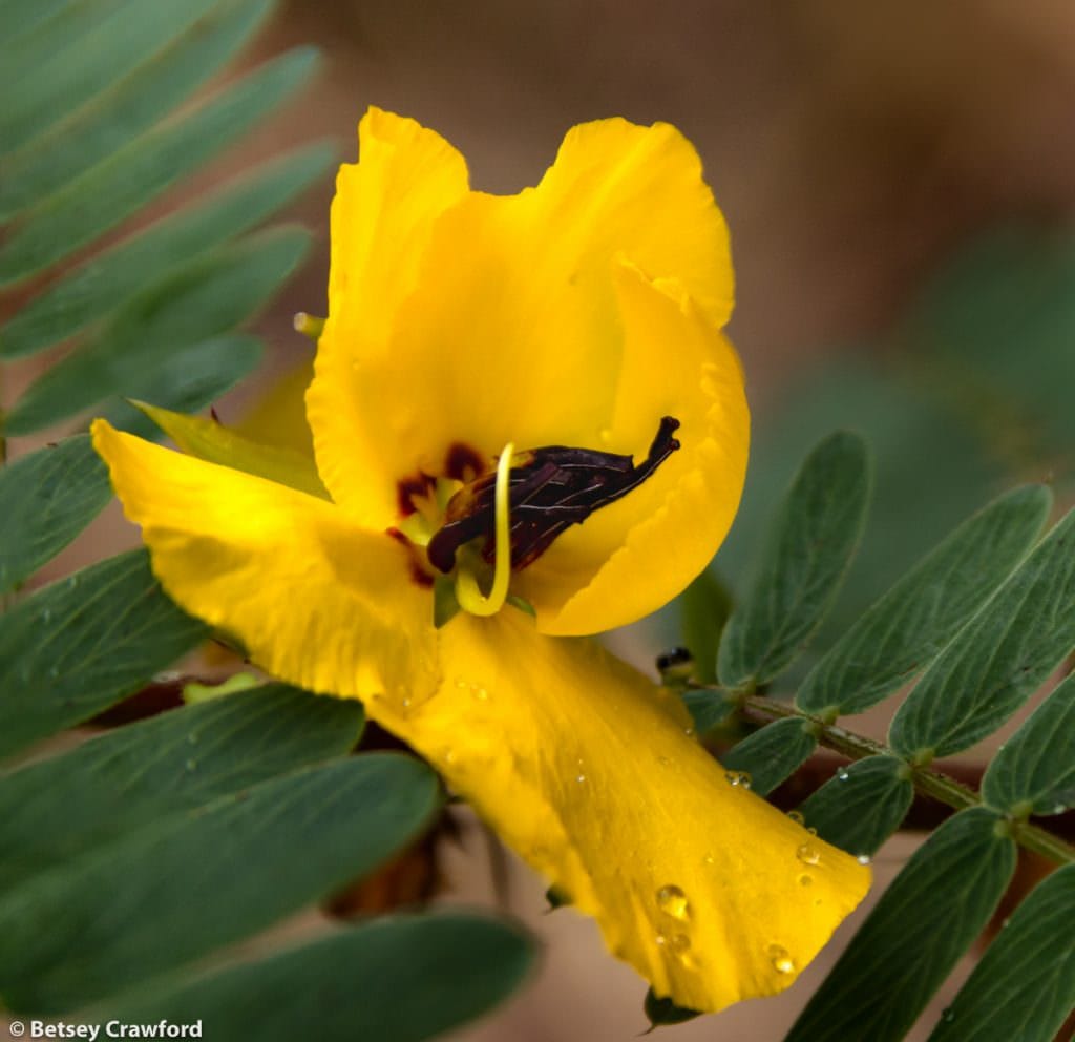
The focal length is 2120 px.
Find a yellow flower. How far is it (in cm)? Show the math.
Pixel: (577, 549)
Edge pixels: (371, 110), (693, 1007)
Apparent span = sqrt((693 - 371)^2 + (1007 - 110)^2) = 953 px
True span: about 3.2 cm
Distance = focal length * true span / apparent span = 2120 * 3.2 / 953 = 7.1 cm
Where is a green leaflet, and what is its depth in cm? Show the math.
Pixel: (164, 326)
Edge pixels: (8, 426), (308, 233)
Apparent span = sqrt((308 - 8)^2 + (426 - 233)^2) = 357 px
True span: about 1.4 cm
Distance = focal length * true span / apparent span = 2120 * 1.4 / 357 = 8.3 cm
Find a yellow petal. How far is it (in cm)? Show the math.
Pixel: (629, 813)
Edge pixels: (444, 659), (809, 959)
Apparent span = sqrt((809 - 444)^2 + (959 - 659)^2) = 472 px
True span: about 1.5 cm
Distance = focal length * true span / apparent span = 2120 * 1.5 / 472 = 6.7 cm
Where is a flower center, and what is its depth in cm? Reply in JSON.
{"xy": [513, 506], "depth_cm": 7.4}
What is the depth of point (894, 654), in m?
0.080
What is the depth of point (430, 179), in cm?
7.3
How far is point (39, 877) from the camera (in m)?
0.061
